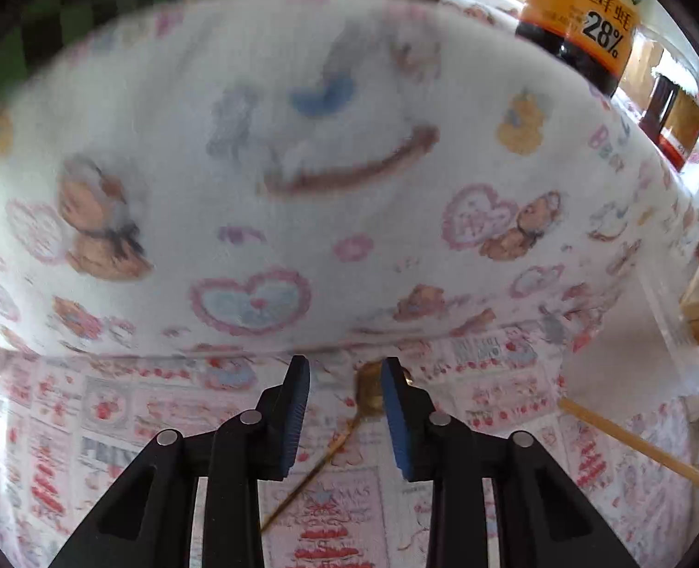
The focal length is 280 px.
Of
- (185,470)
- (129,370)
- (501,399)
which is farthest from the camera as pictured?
(501,399)

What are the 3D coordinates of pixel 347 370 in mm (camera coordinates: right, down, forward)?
(-1, 44, 138)

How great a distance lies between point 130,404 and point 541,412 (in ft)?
0.783

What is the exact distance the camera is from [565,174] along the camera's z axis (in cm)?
6.4

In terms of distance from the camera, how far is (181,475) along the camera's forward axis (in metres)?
0.054

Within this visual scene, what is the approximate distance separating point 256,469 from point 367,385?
0.267ft

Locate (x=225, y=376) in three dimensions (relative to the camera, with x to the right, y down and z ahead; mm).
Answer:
(-62, 46, 126)

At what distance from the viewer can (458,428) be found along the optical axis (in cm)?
7.1

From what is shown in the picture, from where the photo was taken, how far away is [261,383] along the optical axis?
0.128 m

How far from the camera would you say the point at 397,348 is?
0.149 meters

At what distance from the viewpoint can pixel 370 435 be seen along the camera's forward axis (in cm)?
12.1

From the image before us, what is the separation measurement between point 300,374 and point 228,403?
0.171 feet

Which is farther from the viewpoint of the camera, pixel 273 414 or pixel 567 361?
pixel 567 361

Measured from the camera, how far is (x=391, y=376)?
0.331 ft

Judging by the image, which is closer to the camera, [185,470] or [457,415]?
[185,470]

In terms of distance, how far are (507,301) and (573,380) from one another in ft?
0.340

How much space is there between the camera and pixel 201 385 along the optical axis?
0.398 feet

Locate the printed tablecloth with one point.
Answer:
(114, 421)

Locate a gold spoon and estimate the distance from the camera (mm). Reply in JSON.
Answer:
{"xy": [368, 391], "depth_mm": 134}
